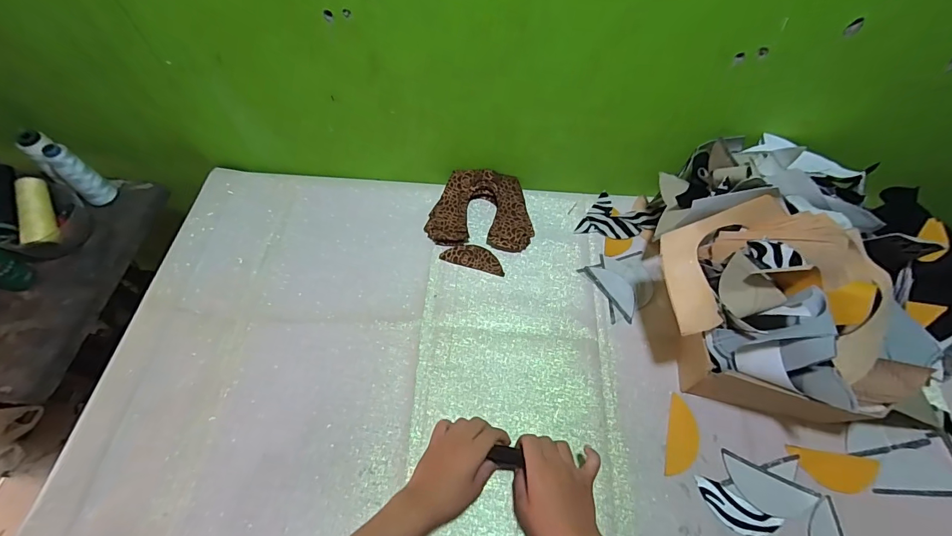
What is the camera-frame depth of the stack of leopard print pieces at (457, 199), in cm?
70.0
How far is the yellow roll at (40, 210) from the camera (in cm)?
63.3
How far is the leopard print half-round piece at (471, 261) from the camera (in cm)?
67.4
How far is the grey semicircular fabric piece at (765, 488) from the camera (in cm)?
51.1
